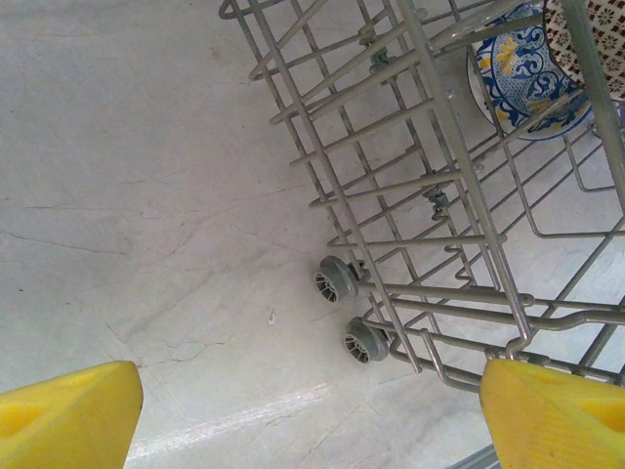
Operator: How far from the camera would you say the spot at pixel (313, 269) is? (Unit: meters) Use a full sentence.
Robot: The spot at pixel (313, 269) lies at roughly 0.288 m from the camera.
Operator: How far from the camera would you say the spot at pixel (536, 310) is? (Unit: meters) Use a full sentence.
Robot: The spot at pixel (536, 310) lies at roughly 0.423 m from the camera.
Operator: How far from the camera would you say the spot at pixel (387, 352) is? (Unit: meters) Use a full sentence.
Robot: The spot at pixel (387, 352) lies at roughly 0.279 m from the camera.
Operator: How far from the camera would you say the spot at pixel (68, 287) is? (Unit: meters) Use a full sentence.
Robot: The spot at pixel (68, 287) lies at roughly 0.211 m from the camera.
